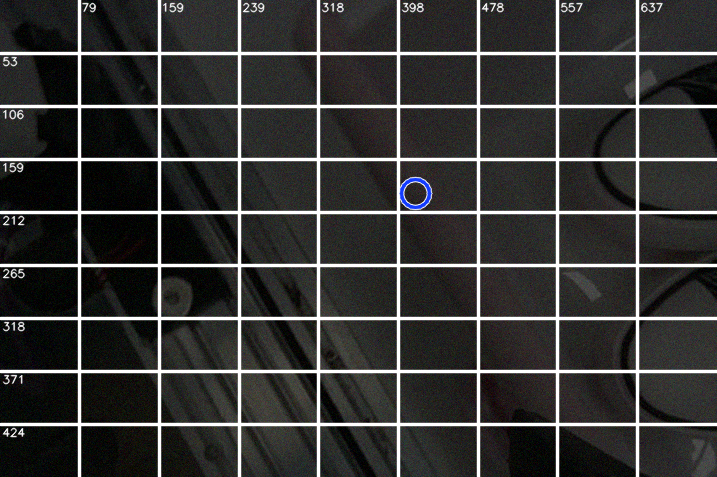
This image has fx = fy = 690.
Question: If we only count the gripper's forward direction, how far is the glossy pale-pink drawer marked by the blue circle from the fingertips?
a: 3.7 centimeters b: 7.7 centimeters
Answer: b

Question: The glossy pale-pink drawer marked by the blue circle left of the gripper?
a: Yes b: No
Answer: b

